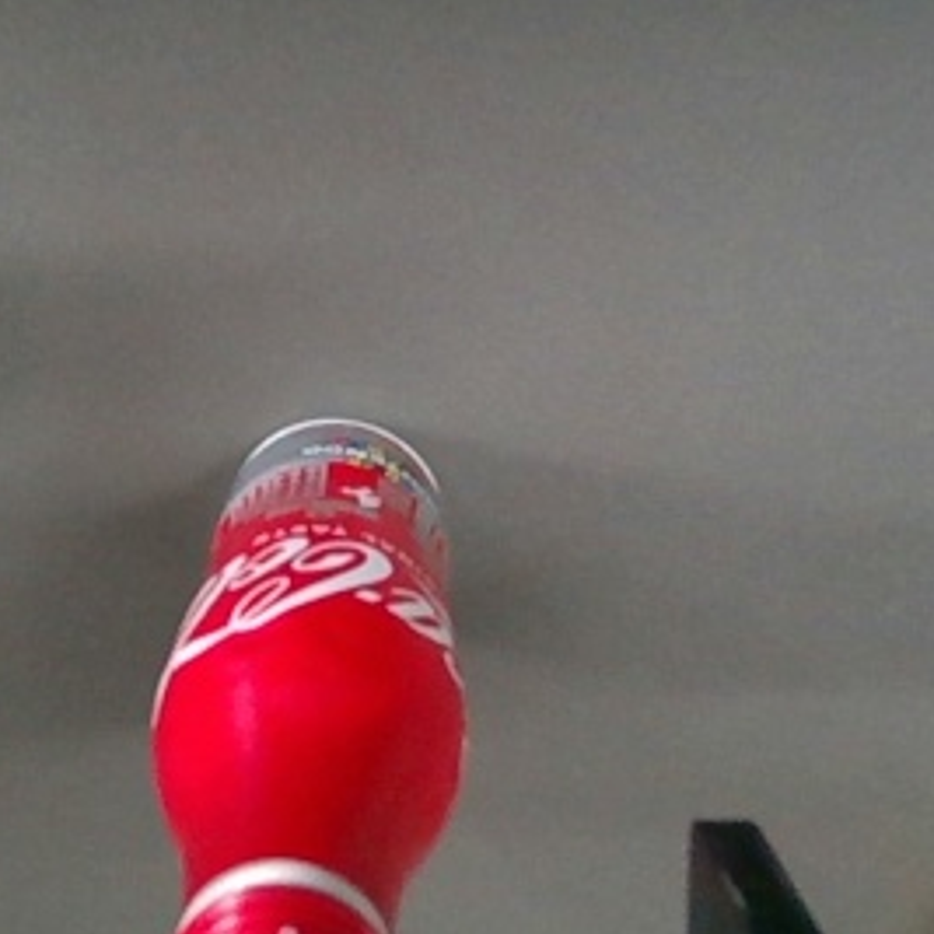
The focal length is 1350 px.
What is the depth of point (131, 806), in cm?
32.9
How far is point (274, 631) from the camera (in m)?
0.199
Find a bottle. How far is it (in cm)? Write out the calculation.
Position in the image: (306, 736)
Edge pixels: (159, 797), (460, 797)
Size in pixels = 460 - 159 = 301 px
Actual size: about 4.3 cm
Depth = focal length * actual size / size in pixels = 1350 * 4.3 / 301 = 19.3 cm
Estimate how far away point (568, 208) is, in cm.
29.7
